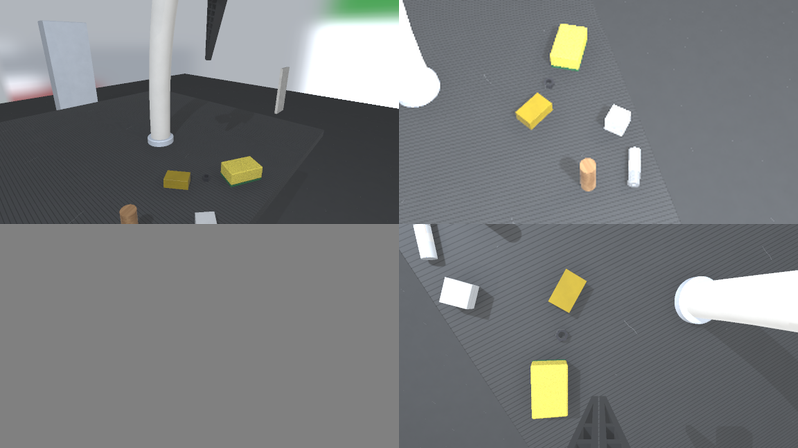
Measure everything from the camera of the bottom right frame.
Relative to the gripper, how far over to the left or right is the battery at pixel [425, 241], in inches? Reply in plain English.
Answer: Measured left/right from the fingertips, the battery at pixel [425, 241] sits 9.9 inches to the left.
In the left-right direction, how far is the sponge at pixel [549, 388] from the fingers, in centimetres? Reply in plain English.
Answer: The lateral offset of the sponge at pixel [549, 388] from the gripper fingertips is 8.1 centimetres to the left.
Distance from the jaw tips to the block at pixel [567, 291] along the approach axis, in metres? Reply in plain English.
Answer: Depth-wise, along the approach, the block at pixel [567, 291] lies in front of the fingers by 0.279 metres.
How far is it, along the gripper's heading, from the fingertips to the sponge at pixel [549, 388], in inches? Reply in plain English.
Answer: In the pointing direction, the distance still to close between the jaws and the sponge at pixel [549, 388] is 9.9 inches.
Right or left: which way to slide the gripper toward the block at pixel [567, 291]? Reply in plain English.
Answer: To line up with the block at pixel [567, 291], the gripper must shift left.
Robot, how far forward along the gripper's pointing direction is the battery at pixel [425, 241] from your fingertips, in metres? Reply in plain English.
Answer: Along where the gripper points, the separation between its tips and the battery at pixel [425, 241] is 0.244 metres.
